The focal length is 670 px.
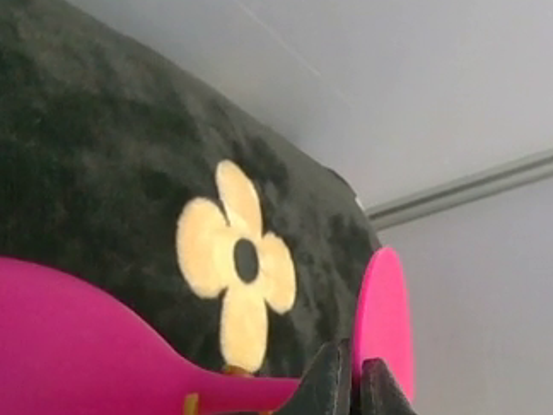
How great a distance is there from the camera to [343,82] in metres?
0.636

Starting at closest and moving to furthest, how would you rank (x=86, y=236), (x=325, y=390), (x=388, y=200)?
(x=325, y=390) < (x=86, y=236) < (x=388, y=200)

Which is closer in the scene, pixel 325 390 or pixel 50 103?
pixel 325 390

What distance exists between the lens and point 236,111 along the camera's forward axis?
0.461 meters

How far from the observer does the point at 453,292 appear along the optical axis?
90.9 centimetres

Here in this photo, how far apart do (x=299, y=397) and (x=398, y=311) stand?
0.078m

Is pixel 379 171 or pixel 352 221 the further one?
pixel 379 171

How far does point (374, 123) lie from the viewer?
2.366 ft

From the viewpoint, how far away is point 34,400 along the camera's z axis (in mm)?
165

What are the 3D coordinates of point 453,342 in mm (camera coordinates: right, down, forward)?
(244, 186, 893)

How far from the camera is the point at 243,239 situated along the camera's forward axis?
0.368 metres

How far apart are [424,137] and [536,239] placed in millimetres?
235

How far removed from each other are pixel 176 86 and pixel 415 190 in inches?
23.57

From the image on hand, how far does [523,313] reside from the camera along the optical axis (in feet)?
2.796

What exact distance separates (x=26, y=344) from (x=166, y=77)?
245 millimetres

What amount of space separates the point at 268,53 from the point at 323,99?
105 millimetres

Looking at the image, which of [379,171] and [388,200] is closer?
[379,171]

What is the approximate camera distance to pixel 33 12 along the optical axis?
329mm

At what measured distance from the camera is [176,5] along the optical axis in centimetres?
50.3

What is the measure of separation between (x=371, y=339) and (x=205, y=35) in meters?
0.429

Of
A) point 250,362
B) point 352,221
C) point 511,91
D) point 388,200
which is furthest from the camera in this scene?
point 388,200

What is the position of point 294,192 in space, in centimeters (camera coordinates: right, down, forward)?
(1.3, -1.0, 45.6)

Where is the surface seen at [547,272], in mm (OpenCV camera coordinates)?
(359, 85, 848)
